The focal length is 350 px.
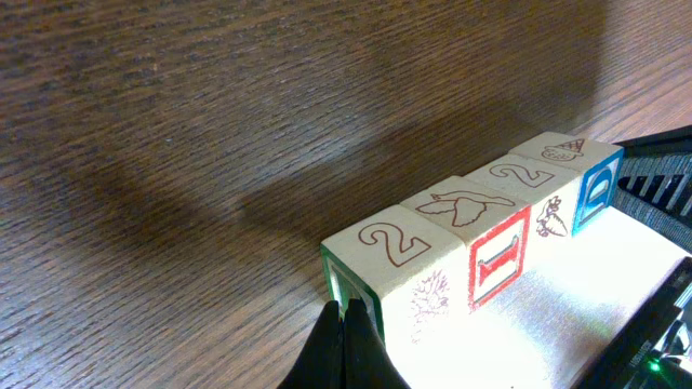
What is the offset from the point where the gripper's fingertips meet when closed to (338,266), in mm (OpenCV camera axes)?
(-1, -14, 4)

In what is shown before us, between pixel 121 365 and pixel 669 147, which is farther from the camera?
pixel 669 147

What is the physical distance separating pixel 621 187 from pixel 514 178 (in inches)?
2.49

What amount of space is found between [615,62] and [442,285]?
6.40 inches

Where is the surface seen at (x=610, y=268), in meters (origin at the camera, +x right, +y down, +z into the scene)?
(0.224, 0.063, 0.296)

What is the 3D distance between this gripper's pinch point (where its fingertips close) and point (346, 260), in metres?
0.016

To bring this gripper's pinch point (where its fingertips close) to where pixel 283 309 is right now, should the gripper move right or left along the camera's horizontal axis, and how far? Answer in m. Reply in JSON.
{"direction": "left", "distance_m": 0.018}

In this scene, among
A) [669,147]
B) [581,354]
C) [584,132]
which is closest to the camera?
[669,147]

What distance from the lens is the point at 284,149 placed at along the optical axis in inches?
3.53

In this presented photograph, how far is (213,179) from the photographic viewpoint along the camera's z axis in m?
0.082

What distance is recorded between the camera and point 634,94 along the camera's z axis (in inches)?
7.89

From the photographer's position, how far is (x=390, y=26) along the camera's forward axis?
9.5cm

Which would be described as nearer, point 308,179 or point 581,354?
point 308,179

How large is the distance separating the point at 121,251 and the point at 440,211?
86 mm

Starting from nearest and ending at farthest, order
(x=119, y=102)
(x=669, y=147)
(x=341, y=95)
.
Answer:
(x=119, y=102) < (x=341, y=95) < (x=669, y=147)

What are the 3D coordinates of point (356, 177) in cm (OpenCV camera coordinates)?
(0.3, -0.5, 10.6)

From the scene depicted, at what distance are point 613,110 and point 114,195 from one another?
0.235 m

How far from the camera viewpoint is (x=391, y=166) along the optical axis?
11.2 cm

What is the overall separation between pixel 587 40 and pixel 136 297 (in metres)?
0.195

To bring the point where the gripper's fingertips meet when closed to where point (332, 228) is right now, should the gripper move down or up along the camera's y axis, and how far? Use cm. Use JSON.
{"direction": "up", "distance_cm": 2.3}

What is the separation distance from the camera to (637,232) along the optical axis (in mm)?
306

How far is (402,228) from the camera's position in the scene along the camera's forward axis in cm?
10.5

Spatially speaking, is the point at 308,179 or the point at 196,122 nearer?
the point at 196,122

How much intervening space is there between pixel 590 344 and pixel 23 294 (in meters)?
0.438

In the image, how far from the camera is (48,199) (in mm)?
66

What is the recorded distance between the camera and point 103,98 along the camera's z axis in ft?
0.214

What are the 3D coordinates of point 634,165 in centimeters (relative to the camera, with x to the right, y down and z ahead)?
(11.8, -1.2, 14.3)
